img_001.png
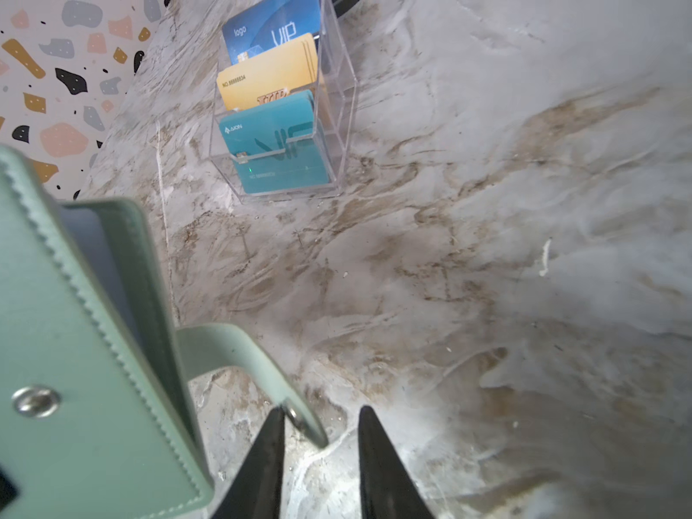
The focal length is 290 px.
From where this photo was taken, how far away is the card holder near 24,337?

5.9 centimetres

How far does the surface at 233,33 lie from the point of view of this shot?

22.2 centimetres

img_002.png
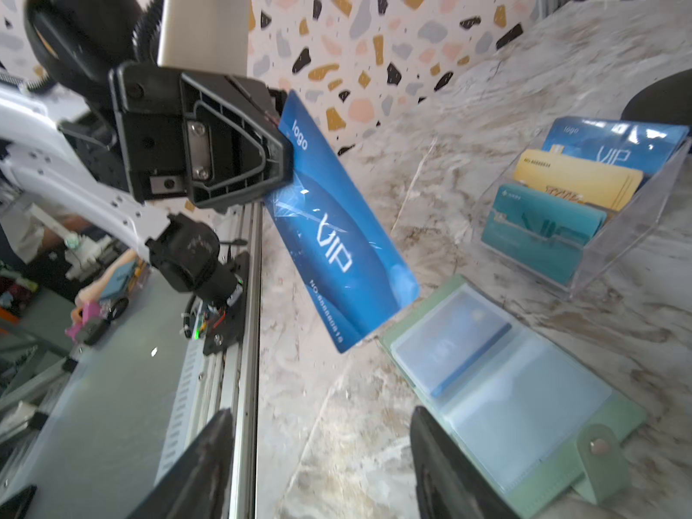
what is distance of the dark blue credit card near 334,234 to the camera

10.6 centimetres

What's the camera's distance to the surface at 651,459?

18.7 centimetres

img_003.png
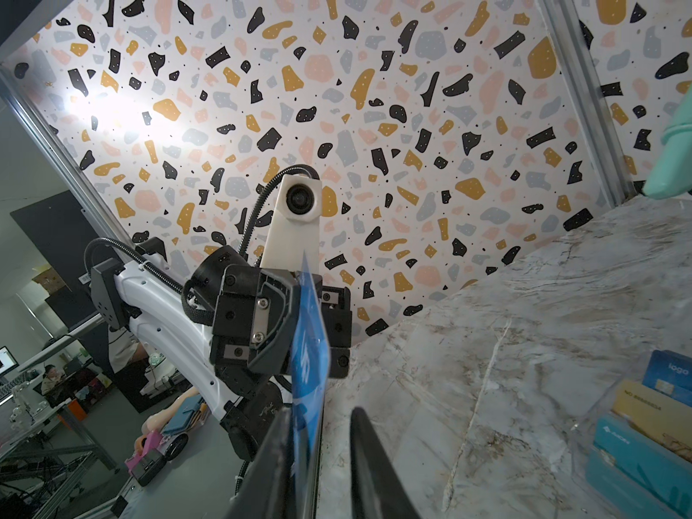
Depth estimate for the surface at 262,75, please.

62.3 centimetres

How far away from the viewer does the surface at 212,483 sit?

53.2 centimetres

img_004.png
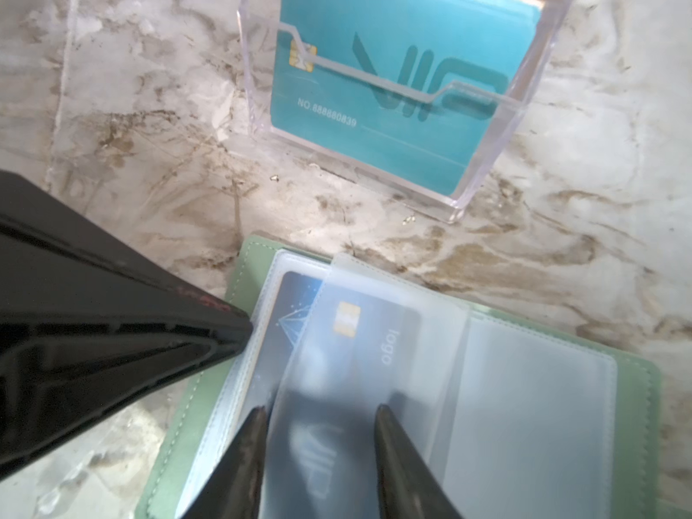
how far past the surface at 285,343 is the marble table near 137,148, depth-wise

3.3 centimetres

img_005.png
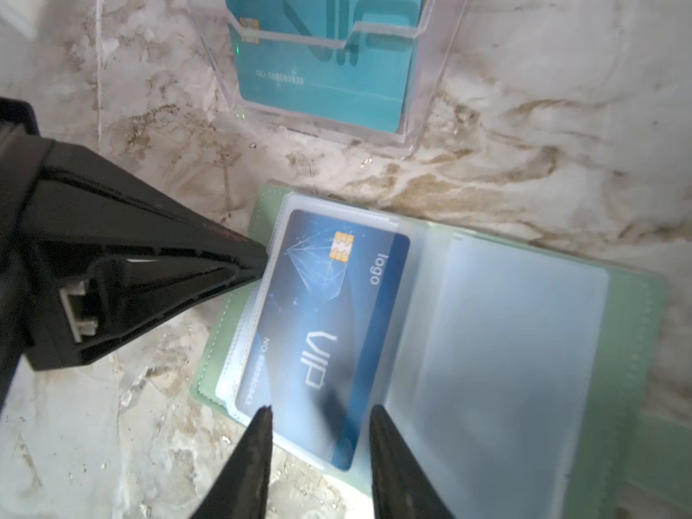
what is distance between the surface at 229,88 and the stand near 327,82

7.3 centimetres

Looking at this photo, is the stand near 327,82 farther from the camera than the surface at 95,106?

no

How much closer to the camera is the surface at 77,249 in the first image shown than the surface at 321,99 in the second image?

57.5 centimetres

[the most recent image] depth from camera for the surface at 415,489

6.4 centimetres

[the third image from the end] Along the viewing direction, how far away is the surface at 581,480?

28.9 centimetres

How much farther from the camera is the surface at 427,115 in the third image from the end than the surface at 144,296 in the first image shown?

56.2 centimetres

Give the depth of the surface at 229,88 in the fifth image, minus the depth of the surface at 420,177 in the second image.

-29.0 centimetres

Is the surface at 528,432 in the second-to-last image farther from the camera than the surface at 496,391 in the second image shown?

no

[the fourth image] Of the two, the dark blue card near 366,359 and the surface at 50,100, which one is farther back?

the surface at 50,100

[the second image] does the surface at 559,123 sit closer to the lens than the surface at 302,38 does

yes

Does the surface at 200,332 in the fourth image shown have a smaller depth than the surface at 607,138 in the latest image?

yes

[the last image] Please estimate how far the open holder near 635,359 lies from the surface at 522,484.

5.4 centimetres

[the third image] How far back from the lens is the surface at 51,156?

62.5 centimetres

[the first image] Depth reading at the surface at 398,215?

19.4 centimetres

